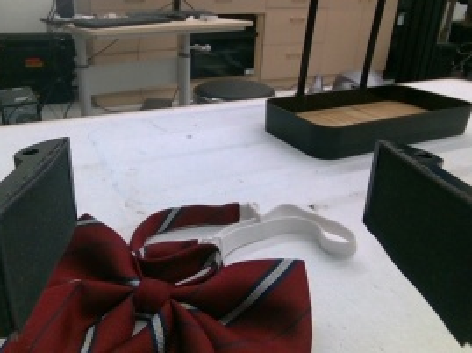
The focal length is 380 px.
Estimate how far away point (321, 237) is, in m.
0.214
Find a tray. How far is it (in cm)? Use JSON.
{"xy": [372, 130], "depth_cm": 33.1}
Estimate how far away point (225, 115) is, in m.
0.443
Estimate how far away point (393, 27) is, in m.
3.260
